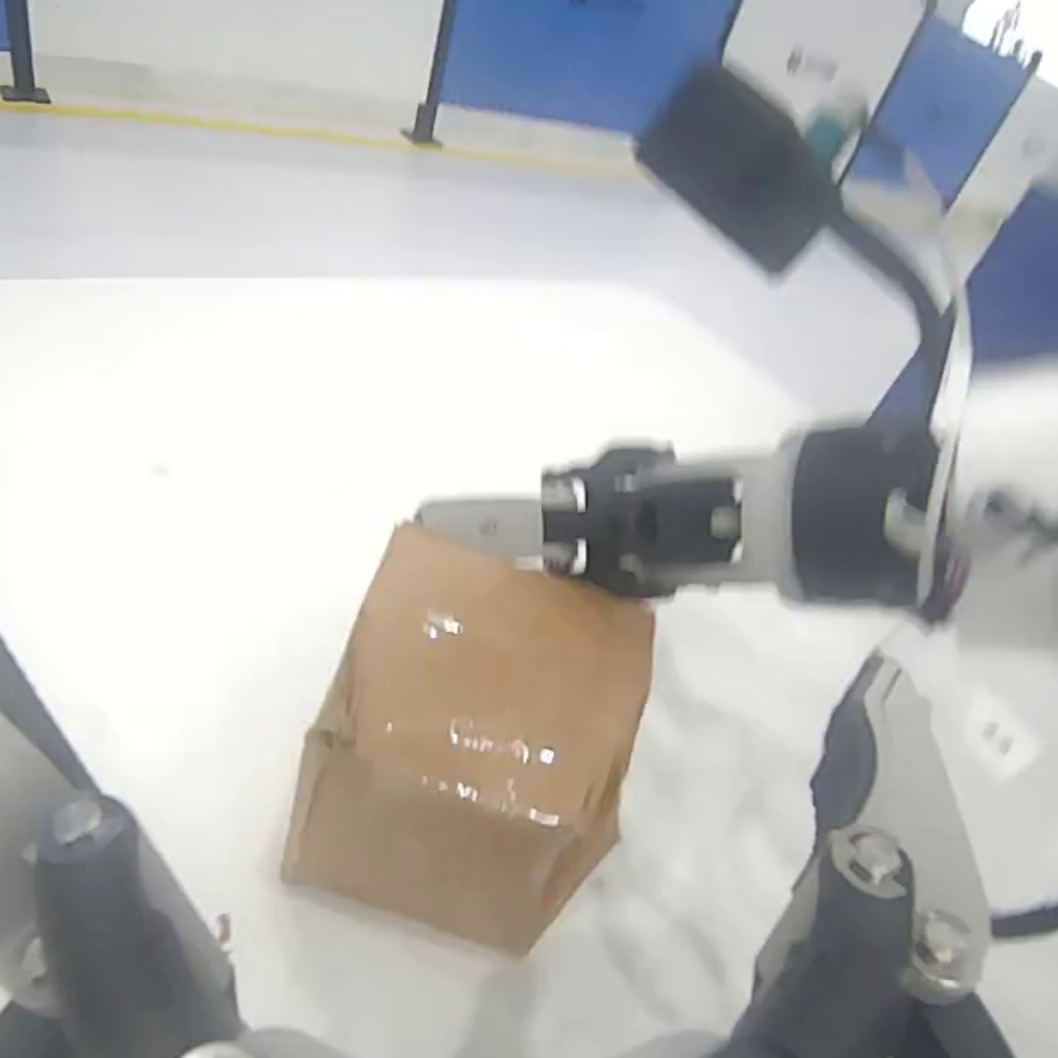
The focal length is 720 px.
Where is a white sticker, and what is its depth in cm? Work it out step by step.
Pixel: (1001, 745)
Opposite edges: (968, 711), (1025, 768)
Size in pixels = sqrt((1025 - 968)**2 + (768 - 711)**2) = 81 px
True size ~ 3.8 cm
Depth = focal length * true size / size in pixels = 720 * 3.8 / 81 = 33.8 cm
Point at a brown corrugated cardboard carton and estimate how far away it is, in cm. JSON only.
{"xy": [467, 749], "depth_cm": 17.0}
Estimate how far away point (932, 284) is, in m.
0.177
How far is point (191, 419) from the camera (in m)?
0.351
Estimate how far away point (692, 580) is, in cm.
21.3
